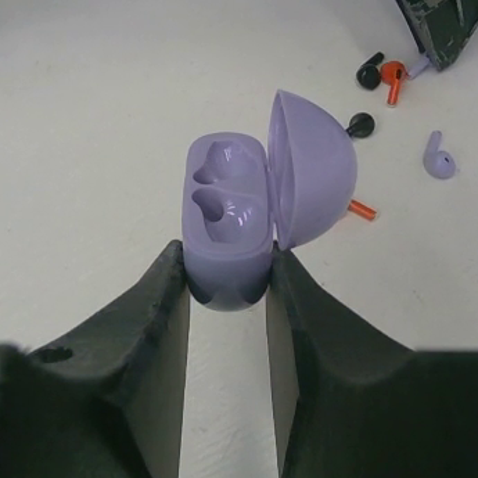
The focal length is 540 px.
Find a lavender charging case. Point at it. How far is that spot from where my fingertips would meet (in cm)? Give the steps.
Where the fingertips would meet: at (229, 253), depth ≈ 14.9 cm
Lavender charging case: at (243, 189), depth ≈ 12.6 cm
Ahead = object depth - fingertip depth = 12.6 - 14.9 = -2.3 cm
Right of the fingertips ≈ 0.3 cm
Down from the fingertips ≈ -1.8 cm
Distance = sqrt(ahead^2 + right^2 + down^2) = sqrt((-2.3)^2 + 0.3^2 + (-1.8)^2) = 2.9 cm
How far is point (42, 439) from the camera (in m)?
0.042
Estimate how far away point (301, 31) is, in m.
0.388
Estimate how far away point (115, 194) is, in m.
0.333
